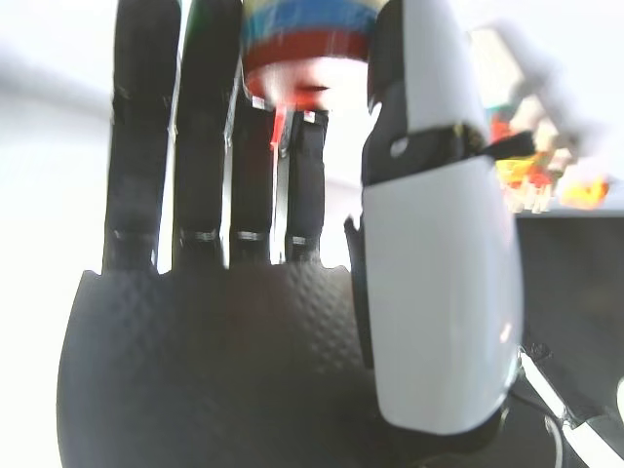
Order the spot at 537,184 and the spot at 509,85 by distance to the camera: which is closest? The spot at 509,85
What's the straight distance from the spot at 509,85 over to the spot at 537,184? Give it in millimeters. 123 mm
